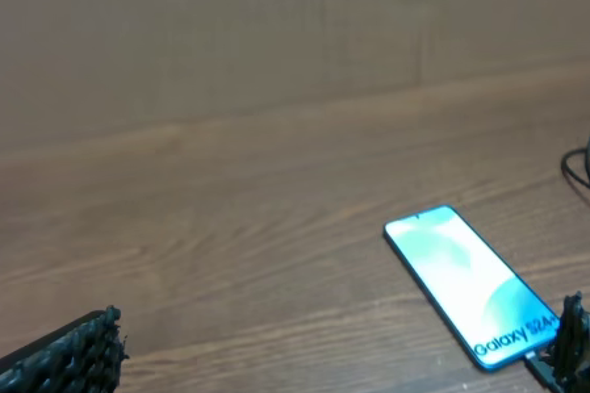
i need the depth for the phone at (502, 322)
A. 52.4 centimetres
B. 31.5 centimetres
B
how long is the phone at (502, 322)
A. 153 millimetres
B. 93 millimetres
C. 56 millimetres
A
